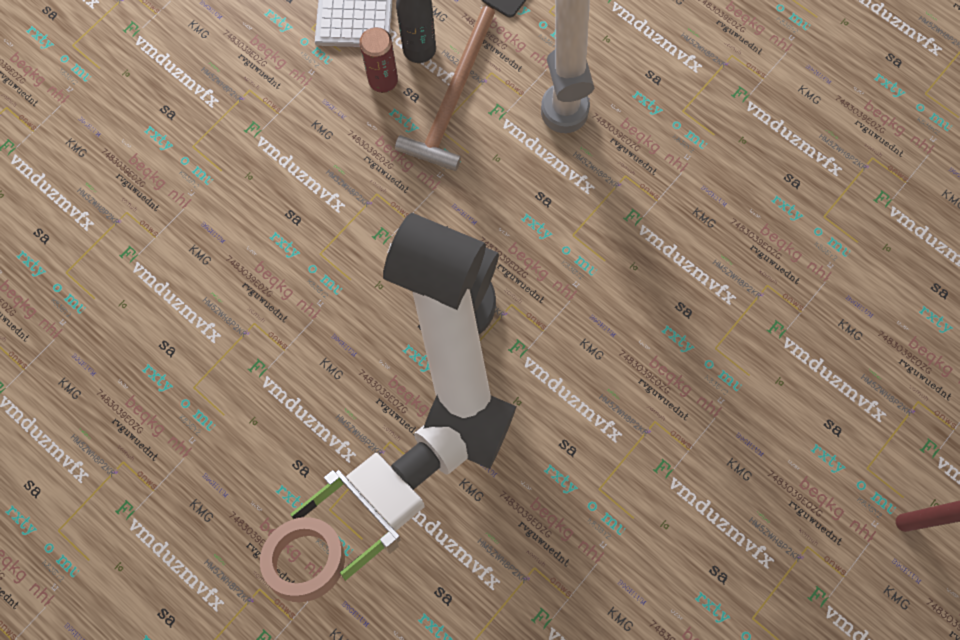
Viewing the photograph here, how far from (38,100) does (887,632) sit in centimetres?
164.4

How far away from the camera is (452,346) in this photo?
4.587 ft

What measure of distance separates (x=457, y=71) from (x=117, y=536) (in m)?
0.945

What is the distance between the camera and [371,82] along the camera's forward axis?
5.947 feet

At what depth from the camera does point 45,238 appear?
1774mm

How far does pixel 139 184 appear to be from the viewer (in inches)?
70.81

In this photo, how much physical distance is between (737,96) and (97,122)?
1.109 m

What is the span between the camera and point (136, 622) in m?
1.609

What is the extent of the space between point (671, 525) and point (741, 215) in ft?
1.744

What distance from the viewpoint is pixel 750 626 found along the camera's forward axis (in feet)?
5.254

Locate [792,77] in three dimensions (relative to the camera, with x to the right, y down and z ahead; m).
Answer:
(0.544, -0.422, 1.843)

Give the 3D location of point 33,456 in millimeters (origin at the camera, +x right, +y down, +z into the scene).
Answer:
(-708, 216, 1677)

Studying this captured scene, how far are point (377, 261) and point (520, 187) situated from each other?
0.273 meters

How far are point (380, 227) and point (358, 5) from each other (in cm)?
41.3

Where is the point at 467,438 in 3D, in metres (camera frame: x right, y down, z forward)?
(-0.017, 0.162, 1.444)

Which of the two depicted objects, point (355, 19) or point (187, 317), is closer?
point (187, 317)

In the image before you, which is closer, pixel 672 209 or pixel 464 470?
pixel 464 470

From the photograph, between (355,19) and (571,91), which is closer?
(571,91)

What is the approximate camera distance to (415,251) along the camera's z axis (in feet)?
4.395

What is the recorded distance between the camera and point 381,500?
1421 mm

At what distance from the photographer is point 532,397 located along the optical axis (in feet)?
5.566
